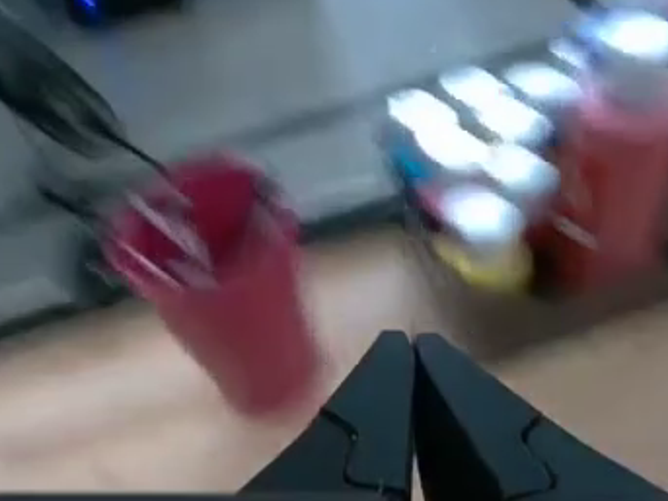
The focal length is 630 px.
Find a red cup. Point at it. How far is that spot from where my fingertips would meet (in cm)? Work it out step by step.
Where the fingertips would meet: pixel (405, 364), depth ≈ 11.0 cm
Red cup: pixel (236, 318), depth ≈ 26.7 cm
Ahead = object depth - fingertip depth = 26.7 - 11.0 = 15.7 cm
Right of the fingertips ≈ -5.7 cm
Down from the fingertips ≈ 0.8 cm
Total distance = sqrt(ahead^2 + right^2 + down^2) = sqrt(15.7^2 + (-5.7)^2 + 0.8^2) = 16.7 cm
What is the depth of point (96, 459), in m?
0.35
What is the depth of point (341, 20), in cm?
228.3
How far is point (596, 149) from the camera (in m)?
0.26
